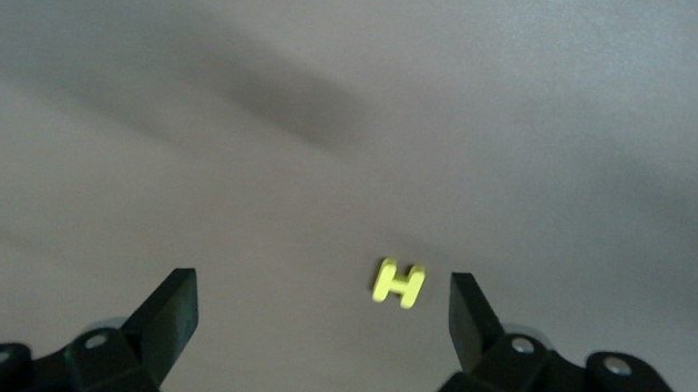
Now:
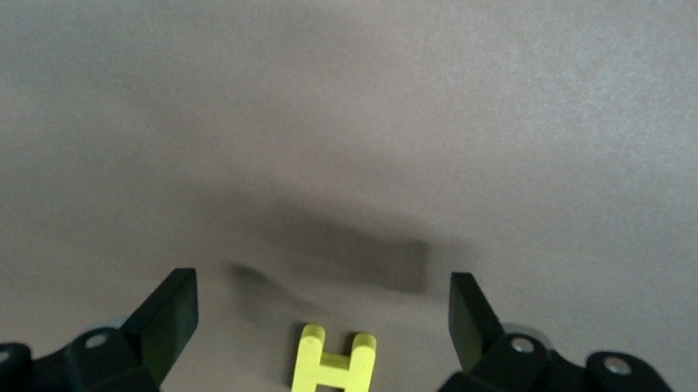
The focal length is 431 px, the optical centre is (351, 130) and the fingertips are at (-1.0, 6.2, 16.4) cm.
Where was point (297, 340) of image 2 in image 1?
[379, 265]
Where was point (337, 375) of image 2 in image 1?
[400, 286]
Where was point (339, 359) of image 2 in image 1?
[403, 278]
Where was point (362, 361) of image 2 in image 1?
[417, 280]
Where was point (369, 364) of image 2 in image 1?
[420, 282]
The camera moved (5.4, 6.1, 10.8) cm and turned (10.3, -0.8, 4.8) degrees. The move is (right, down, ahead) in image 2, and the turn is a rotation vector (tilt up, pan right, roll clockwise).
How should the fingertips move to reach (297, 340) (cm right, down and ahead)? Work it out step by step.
In image 1: (379, 265)
Lens distortion: small
Without the rotation = (379, 265) rotated by (-10.3, 0.8, -4.8) degrees = (403, 353)
Parallax in x = 403 − 297 = 106 px
Pixels from centre = 403 − 351 = 52 px
Depth = (focal length × move right − pixels from centre × move ahead) / parallax = (431 × 5.4 − 52 × 10.8) / 106 = (2327.4 − 561.6) / 106 = 1765.8 / 106 = 16.7 cm
Right of the camera = (x − centre x) × depth / focal length = (297 − 351) × 16.7 / 431 = -2.1 cm
Down from the camera = (y − centre y) × depth / focal length = (340 − 130) × 16.7 / 431 = 8.1 cm
Offset = (right, down, depth) − fingertips = (-2.1, 8.1, 16.7) − (-1.0, 6.2, 16.4) = (-1.1, 1.9, 0.3) cm
Would closing now pinch that exact spot? no
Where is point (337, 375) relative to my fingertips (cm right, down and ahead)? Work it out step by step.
In image 1: (400, 286)
Lens distortion: small
Without the rotation = (400, 286) rotated by (-10.3, 0.8, -4.8) degrees = (428, 376)
Parallax in x = 428 − 337 = 91 px
Pixels from centre = 428 − 351 = 77 px
Depth = (focal length × move right − pixels from centre × move ahead) / parallax = (431 × 5.4 − 77 × 10.8) / 91 = (2327.4 − 831.6) / 91 = 1495.8 / 91 = 16.4 cm
Right of the camera = (x − centre x) × depth / focal length = (337 − 351) × 16.4 / 431 = -0.5 cm
Down from the camera = (y − centre y) × depth / focal length = (375 − 130) × 16.4 / 431 = 9.3 cm
Offset = (right, down, depth) − fingertips = (-0.5, 9.3, 16.4) − (-1.0, 6.2, 16.4) = (0.5, 3.1, 0.0) cm
Would closing now pinch that exact spot? no
